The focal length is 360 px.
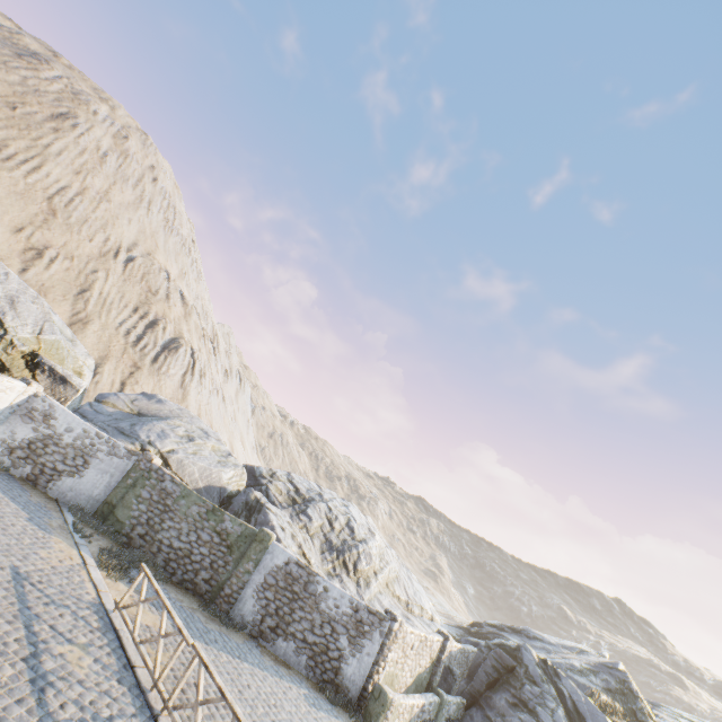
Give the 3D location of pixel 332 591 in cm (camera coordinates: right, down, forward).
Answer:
(-113, 904, 1414)

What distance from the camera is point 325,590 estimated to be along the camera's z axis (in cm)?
1415

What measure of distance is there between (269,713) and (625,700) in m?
24.1

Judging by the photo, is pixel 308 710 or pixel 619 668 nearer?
pixel 308 710

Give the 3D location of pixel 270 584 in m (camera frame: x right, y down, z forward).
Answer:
(-3.56, 8.77, 14.14)

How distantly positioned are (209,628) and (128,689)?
4.96 meters

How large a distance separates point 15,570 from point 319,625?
9721 mm

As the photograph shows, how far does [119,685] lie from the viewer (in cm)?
760

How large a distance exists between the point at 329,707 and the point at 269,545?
552cm

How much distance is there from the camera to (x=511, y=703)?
17328mm

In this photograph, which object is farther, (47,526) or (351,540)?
(351,540)

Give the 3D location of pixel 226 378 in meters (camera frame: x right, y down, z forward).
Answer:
(-27.82, 3.61, 74.50)

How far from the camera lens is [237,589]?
13.9m

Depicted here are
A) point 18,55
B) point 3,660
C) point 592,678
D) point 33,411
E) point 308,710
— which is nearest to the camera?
point 3,660

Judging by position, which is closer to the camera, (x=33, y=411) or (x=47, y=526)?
(x=47, y=526)

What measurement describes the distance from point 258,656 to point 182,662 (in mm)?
3767

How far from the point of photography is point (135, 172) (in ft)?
207

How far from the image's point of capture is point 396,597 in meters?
23.8

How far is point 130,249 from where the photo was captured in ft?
172

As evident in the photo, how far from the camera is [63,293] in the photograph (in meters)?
36.5

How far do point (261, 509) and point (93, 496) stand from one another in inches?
281

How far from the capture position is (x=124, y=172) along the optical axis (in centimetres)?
5947

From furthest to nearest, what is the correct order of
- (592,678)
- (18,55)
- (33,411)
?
(18,55)
(592,678)
(33,411)
